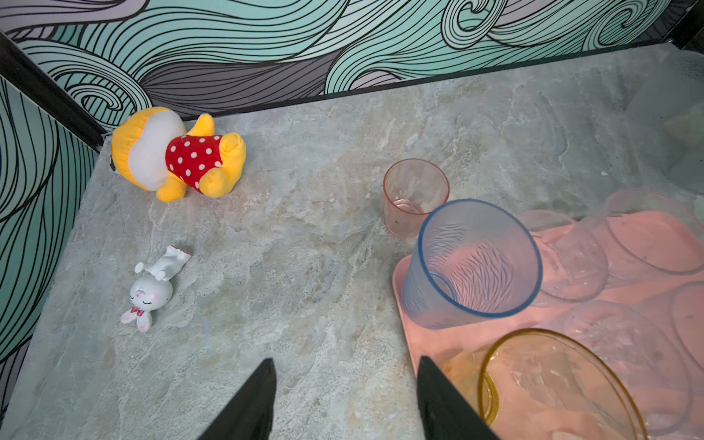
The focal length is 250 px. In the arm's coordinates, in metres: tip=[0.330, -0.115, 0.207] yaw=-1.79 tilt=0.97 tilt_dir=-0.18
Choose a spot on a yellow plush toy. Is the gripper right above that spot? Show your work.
Yellow plush toy: pixel (162, 158)
Going straight down, the gripper lands at: (355, 371)
Gap right in the image ≈ -0.263 m
Gap up in the image ≈ 0.247 m
Image right, in the arm's axes = (cos(yaw), sin(yaw)) = (cos(-1.79), sin(-1.79)) = (-0.217, -0.976)
Image up, in the arm's axes = (-sin(yaw), cos(yaw)) = (0.976, -0.217)
Move = gap right × image right + gap up × image up = -0.263 × (-0.217, -0.976) + 0.247 × (0.976, -0.217) = (0.298, 0.203) m
Target = tip + move = (0.330, -0.115) + (0.298, 0.203) = (0.628, 0.088) m
Length of the move = √(0.298² + 0.203²) = 0.361 m
Lined up (within 0.02 m)? 0.361 ≥ 0.02, so no
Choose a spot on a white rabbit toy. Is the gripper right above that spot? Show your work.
White rabbit toy: pixel (150, 290)
Going straight down, the gripper lands at: (355, 371)
Gap right in the image ≈ -0.237 m
Gap up in the image ≈ 0.079 m
Image right, in the arm's axes = (cos(yaw), sin(yaw)) = (cos(-1.79), sin(-1.79)) = (-0.217, -0.976)
Image up, in the arm's axes = (-sin(yaw), cos(yaw)) = (0.976, -0.217)
Move = gap right × image right + gap up × image up = -0.237 × (-0.217, -0.976) + 0.079 × (0.976, -0.217) = (0.129, 0.214) m
Target = tip + move = (0.330, -0.115) + (0.129, 0.214) = (0.459, 0.099) m
Length of the move = √(0.129² + 0.214²) = 0.250 m
Lined up (within 0.02 m)? 0.250 ≥ 0.02, so no
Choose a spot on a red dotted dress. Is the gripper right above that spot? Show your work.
Red dotted dress: pixel (191, 151)
Going straight down, the gripper lands at: (355, 371)
Gap right in the image ≈ -0.217 m
Gap up in the image ≈ 0.250 m
Image right, in the arm's axes = (cos(yaw), sin(yaw)) = (cos(-1.79), sin(-1.79)) = (-0.217, -0.976)
Image up, in the arm's axes = (-sin(yaw), cos(yaw)) = (0.976, -0.217)
Move = gap right × image right + gap up × image up = -0.217 × (-0.217, -0.976) + 0.250 × (0.976, -0.217) = (0.291, 0.158) m
Target = tip + move = (0.330, -0.115) + (0.291, 0.158) = (0.621, 0.043) m
Length of the move = √(0.291² + 0.158²) = 0.331 m
Lined up (within 0.02 m)? 0.331 ≥ 0.02, so no
